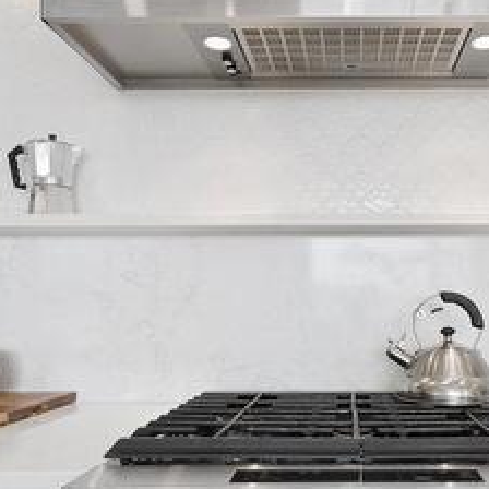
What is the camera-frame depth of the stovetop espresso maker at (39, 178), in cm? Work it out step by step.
Opposite edges: (47, 135), (47, 213)
Actual size parallel to the image plane ≈ 19.1 cm
Apparent size = 213 - 135 = 78 px
Focal length ≈ 720 px
Depth = focal length × actual size / apparent size = 720 × 19.1 / 78 = 176.3 cm
